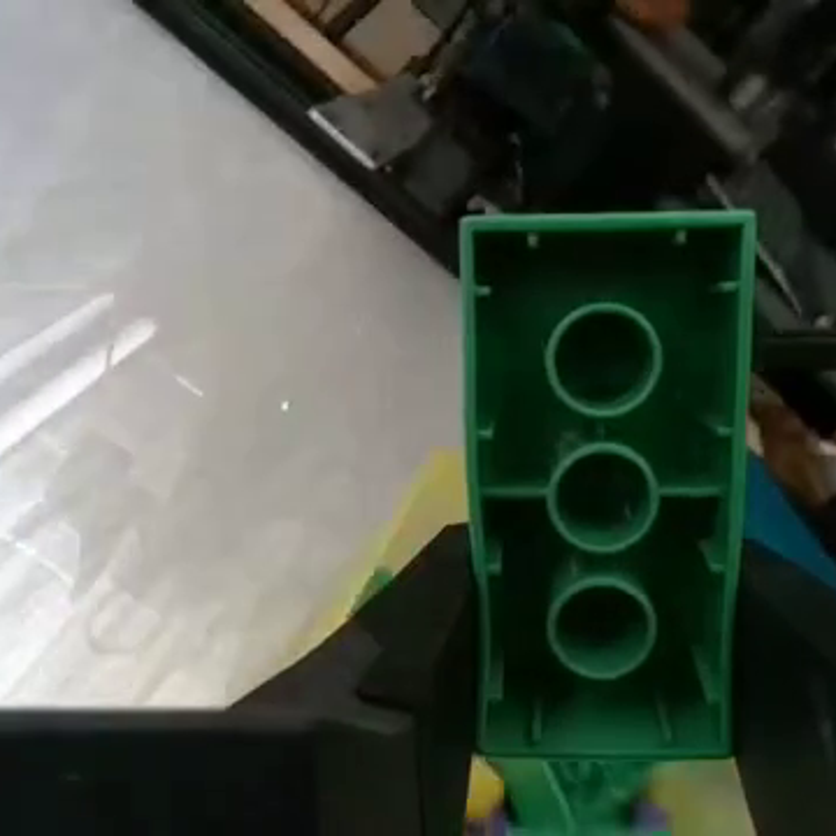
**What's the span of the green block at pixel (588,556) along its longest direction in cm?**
6.5

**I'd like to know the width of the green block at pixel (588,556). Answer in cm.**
3.2

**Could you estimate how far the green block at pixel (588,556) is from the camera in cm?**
9.3

